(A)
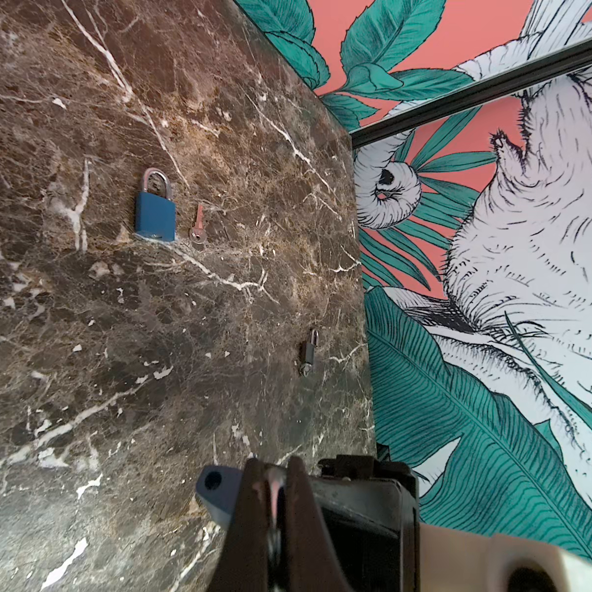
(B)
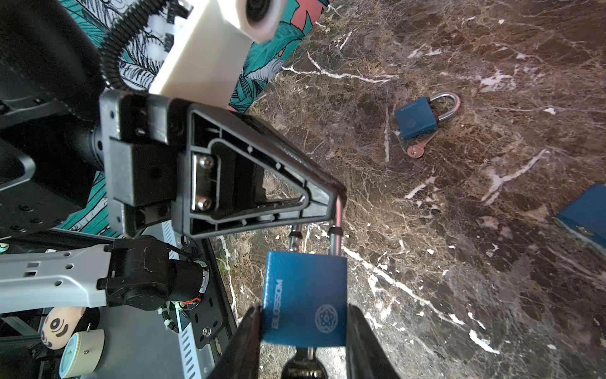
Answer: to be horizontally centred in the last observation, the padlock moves left.
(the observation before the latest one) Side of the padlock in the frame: left.
